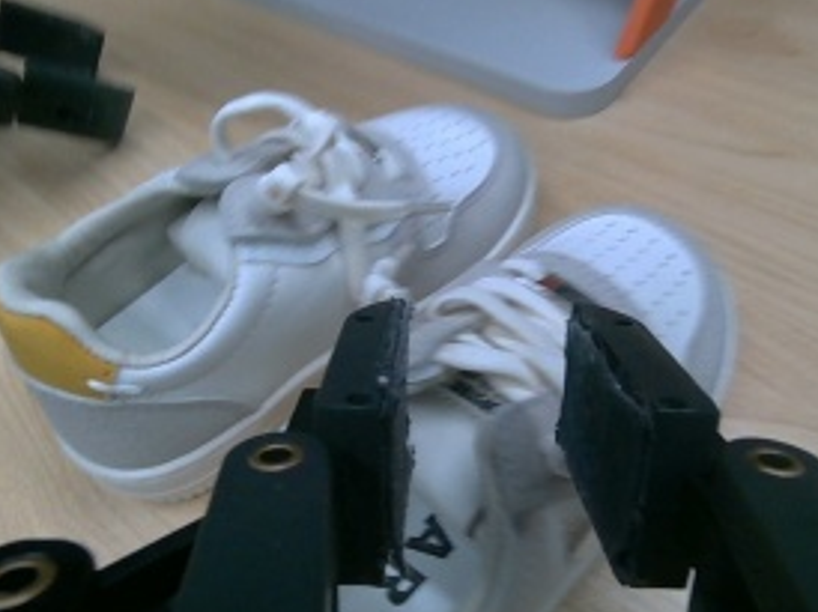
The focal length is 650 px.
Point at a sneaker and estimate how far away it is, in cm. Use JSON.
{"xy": [168, 311], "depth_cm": 17.4}
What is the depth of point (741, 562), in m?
0.062
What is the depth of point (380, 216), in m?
0.159
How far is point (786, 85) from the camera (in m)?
0.258
